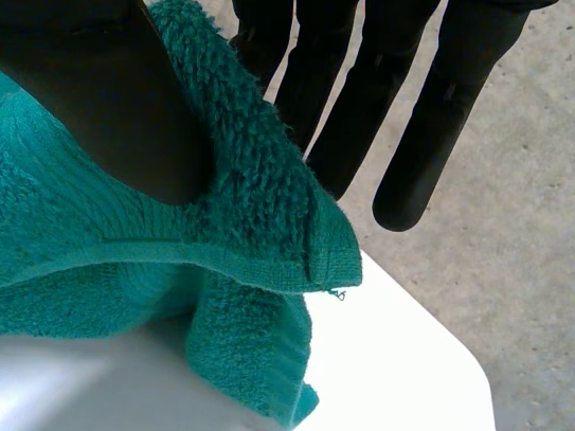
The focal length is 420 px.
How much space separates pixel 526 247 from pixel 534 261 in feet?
0.070

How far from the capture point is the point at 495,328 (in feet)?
1.979

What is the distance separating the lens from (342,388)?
356 millimetres

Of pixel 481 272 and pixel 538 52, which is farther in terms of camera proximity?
pixel 481 272

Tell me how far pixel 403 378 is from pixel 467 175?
0.283 meters

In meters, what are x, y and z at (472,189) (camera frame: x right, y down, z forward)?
(0.247, -0.035, 0.567)

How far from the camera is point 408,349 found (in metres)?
0.488

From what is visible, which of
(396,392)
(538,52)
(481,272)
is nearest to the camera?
(396,392)

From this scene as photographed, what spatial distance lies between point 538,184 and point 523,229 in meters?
0.061

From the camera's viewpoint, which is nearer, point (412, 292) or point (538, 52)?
point (538, 52)

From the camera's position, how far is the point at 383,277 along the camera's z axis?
0.587 meters

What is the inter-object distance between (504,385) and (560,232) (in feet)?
0.797

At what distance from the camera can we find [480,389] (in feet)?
1.786

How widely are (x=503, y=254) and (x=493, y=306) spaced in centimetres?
7.8

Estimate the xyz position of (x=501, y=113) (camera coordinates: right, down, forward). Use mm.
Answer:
(268, -128, 533)

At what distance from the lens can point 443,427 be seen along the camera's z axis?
0.421m

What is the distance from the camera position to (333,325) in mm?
416

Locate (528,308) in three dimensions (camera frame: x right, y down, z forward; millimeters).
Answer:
(329, 127, 580)

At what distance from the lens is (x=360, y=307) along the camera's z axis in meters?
0.484

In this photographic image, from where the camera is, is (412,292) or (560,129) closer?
(560,129)

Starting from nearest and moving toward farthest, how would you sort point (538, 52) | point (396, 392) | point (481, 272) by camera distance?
point (396, 392), point (538, 52), point (481, 272)

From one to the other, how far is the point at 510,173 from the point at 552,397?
328mm

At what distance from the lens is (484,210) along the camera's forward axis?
1.863 feet
